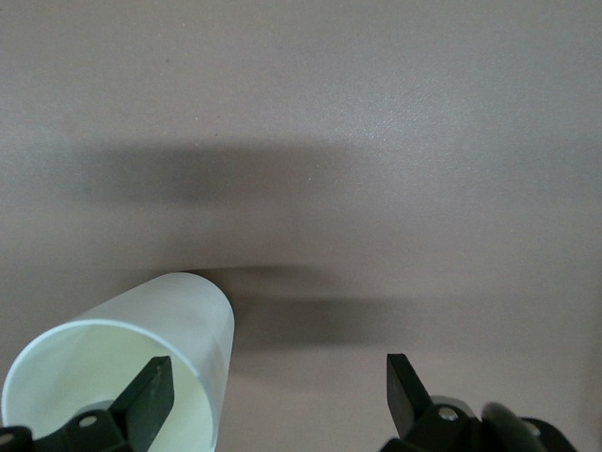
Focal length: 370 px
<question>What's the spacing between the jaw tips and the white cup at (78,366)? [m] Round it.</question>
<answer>The distance separating the white cup at (78,366) from the fingertips is 0.09 metres.</answer>
